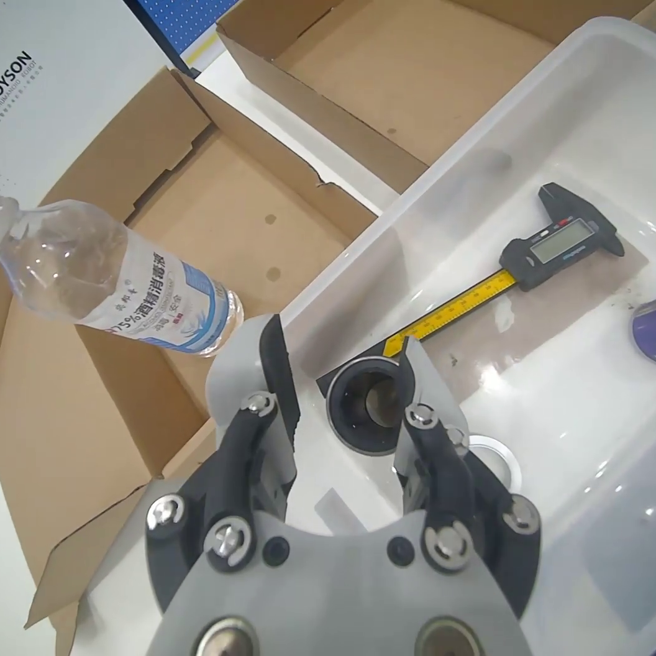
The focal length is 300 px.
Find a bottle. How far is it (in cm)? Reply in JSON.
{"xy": [101, 273], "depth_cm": 14.7}
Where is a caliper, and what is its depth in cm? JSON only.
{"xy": [530, 260], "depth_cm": 19.5}
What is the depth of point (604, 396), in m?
0.182
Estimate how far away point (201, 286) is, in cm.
21.2
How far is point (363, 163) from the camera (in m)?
0.261
